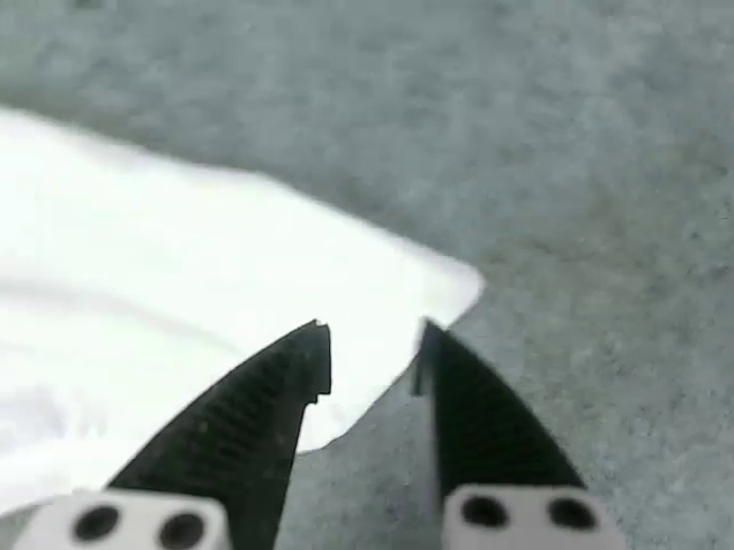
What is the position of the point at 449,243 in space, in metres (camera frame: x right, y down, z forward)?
(0.033, -0.012, 0.208)

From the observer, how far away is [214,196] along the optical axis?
7.54 inches

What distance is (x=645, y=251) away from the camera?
0.22 meters

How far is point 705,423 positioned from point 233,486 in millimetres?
242

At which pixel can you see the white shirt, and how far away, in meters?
(147, 264), 0.195 meters

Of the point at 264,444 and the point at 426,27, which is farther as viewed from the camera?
the point at 426,27

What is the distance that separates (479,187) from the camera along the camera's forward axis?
203 mm

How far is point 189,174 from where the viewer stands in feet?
0.62

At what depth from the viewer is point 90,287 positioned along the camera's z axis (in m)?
0.20

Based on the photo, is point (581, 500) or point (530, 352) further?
point (530, 352)

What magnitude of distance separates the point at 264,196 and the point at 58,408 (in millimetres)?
116

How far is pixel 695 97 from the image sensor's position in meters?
0.20

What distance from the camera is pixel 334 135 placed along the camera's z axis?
19.1cm

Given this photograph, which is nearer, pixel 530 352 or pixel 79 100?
pixel 79 100

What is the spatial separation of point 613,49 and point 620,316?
107 mm

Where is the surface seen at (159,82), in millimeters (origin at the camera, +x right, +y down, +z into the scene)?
(-71, -66, 180)

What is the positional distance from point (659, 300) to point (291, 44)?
0.592ft

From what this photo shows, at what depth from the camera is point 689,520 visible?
25.7 cm
